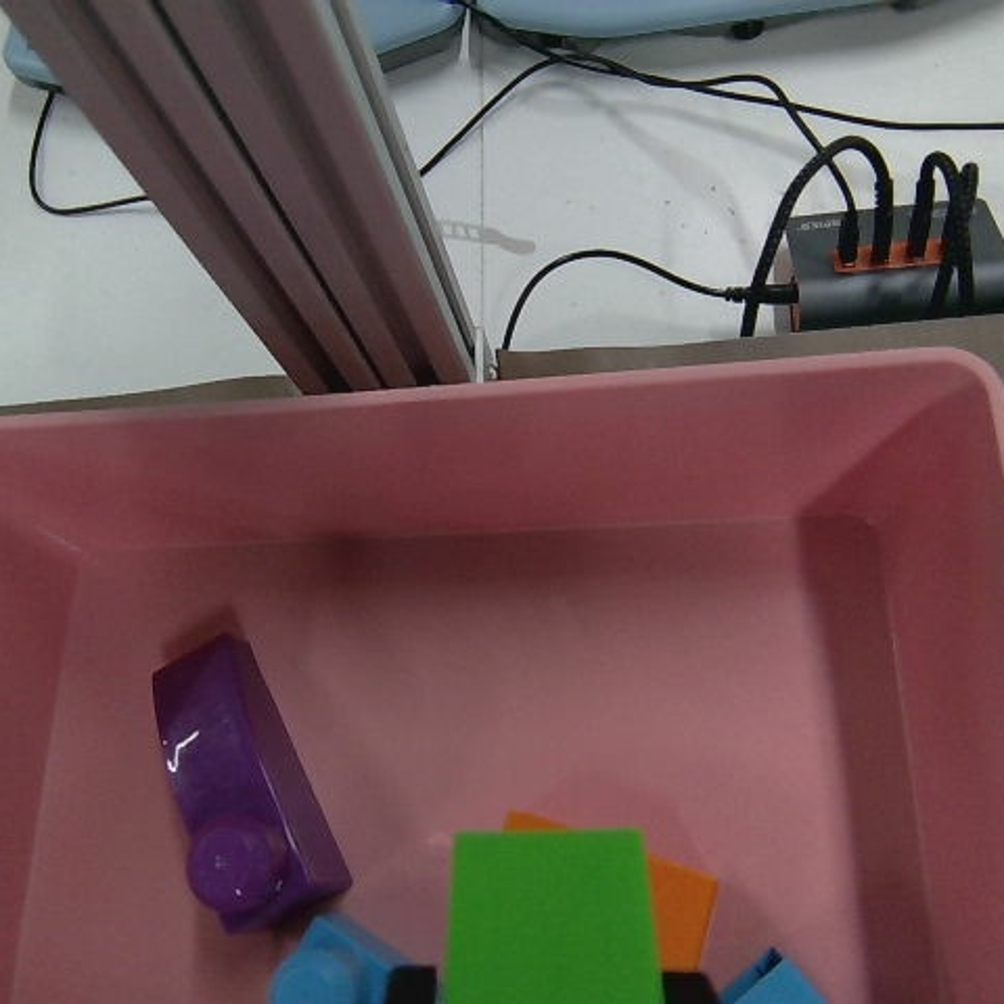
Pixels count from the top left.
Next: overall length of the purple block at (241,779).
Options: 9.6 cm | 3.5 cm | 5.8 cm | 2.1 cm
9.6 cm
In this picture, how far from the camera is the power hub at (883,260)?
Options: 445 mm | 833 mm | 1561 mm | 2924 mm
445 mm
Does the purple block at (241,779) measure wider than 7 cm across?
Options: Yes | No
No
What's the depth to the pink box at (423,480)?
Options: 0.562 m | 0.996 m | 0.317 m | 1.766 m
0.317 m
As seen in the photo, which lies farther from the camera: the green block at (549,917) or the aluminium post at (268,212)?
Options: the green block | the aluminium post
the aluminium post
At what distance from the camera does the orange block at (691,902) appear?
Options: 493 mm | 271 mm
271 mm
